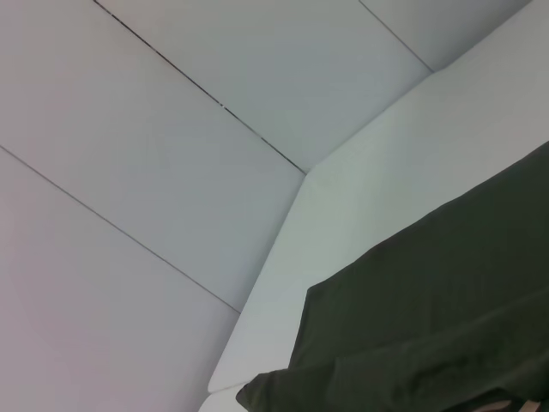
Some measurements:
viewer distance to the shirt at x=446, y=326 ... 49 centimeters
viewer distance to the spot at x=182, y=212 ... 103 centimeters
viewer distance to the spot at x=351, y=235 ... 80 centimeters
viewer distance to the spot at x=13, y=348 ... 79 centimeters
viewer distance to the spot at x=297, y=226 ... 106 centimeters
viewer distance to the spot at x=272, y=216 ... 115 centimeters
